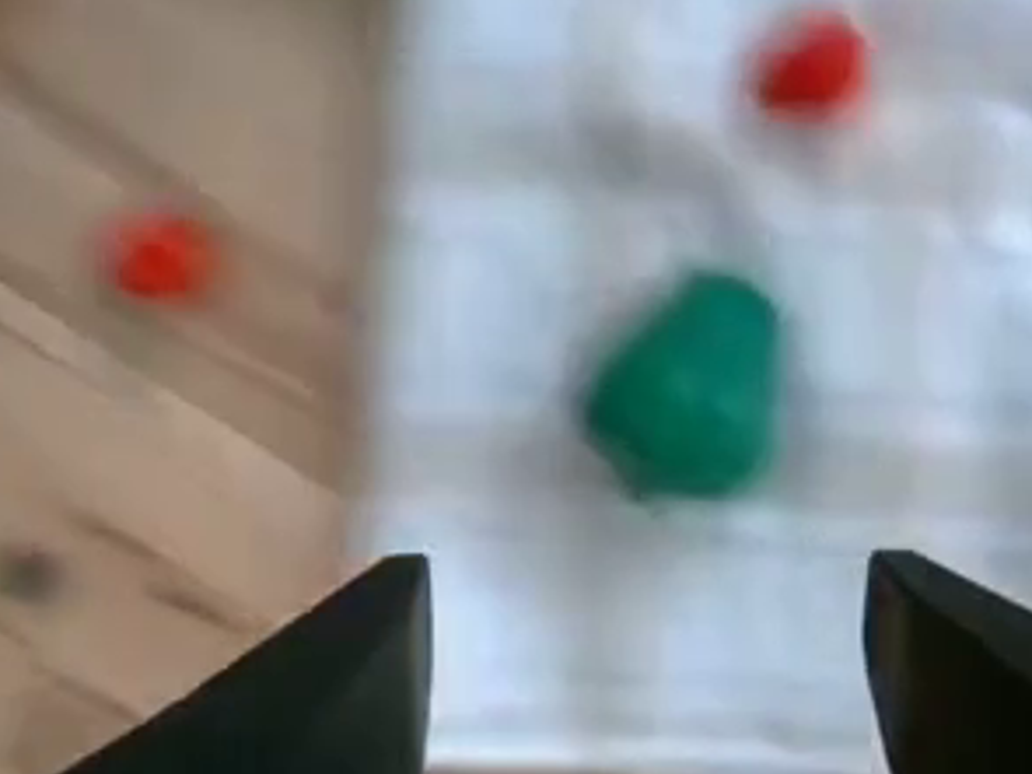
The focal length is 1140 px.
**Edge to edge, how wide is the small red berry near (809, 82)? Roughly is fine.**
About 3 centimeters

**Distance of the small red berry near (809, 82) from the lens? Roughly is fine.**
About 27 centimeters

